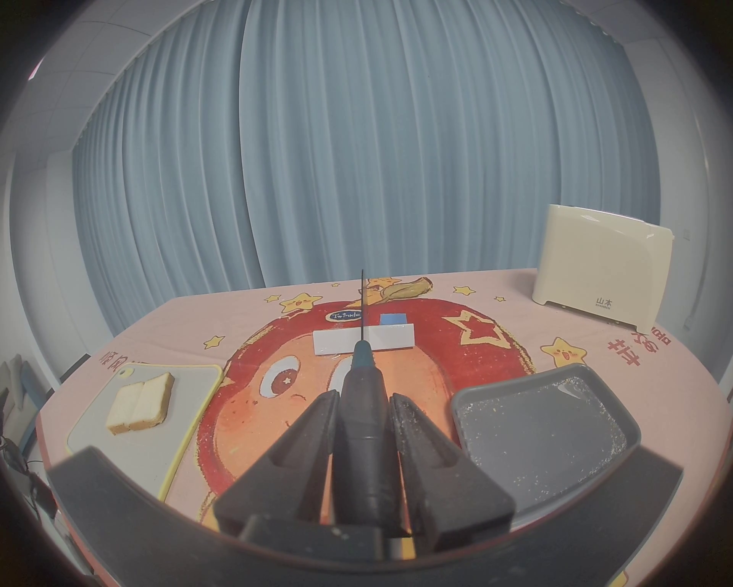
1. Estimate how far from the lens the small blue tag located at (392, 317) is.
28.7 centimeters
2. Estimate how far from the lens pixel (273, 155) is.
76.3 centimeters
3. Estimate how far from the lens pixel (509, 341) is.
20.6 centimeters
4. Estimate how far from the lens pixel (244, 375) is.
19.9 centimeters
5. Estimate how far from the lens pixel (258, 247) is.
88.2 centimeters
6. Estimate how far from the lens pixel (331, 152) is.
73.2 centimeters
